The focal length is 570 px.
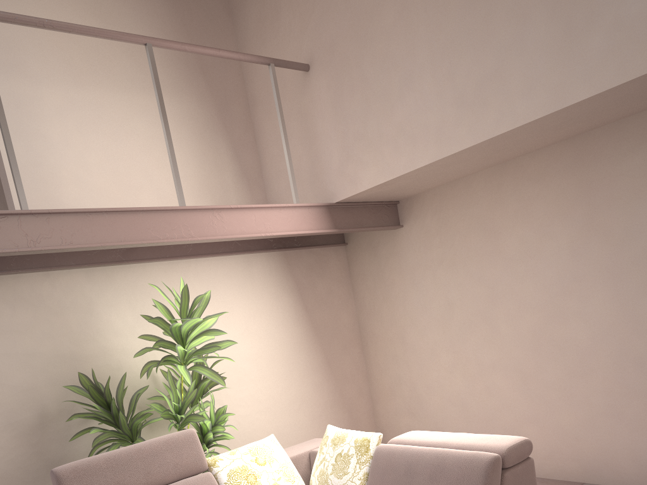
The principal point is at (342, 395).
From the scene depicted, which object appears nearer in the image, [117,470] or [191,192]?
[117,470]

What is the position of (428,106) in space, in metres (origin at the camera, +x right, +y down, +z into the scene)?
(0.51, -1.72, 3.40)

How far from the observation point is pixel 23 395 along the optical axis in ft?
11.6

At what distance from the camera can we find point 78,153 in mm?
3831

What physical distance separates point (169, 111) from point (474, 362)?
2961 mm

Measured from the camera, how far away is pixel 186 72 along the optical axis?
4332mm

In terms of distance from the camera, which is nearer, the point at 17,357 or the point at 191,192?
the point at 17,357

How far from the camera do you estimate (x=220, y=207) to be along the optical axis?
11.8ft

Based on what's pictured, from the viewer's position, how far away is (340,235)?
16.9 feet

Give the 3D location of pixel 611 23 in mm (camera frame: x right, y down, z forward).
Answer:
(1214, -1678, 2584)

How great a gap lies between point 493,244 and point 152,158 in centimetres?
254

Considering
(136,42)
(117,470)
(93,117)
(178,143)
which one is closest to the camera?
(117,470)

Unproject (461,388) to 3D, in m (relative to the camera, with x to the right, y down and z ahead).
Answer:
(0.95, -0.06, 4.57)

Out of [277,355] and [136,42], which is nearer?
[136,42]

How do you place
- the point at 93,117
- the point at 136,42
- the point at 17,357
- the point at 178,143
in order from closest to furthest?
the point at 136,42 < the point at 17,357 < the point at 93,117 < the point at 178,143

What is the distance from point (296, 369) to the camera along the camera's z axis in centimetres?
485

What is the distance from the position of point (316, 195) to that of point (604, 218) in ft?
6.64

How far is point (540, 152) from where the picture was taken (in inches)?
144

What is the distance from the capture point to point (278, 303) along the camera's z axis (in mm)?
4746

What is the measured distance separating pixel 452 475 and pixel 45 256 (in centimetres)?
284

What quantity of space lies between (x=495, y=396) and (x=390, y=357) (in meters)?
1.10

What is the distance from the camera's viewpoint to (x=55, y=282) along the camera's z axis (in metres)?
3.65

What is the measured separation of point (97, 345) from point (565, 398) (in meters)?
3.18
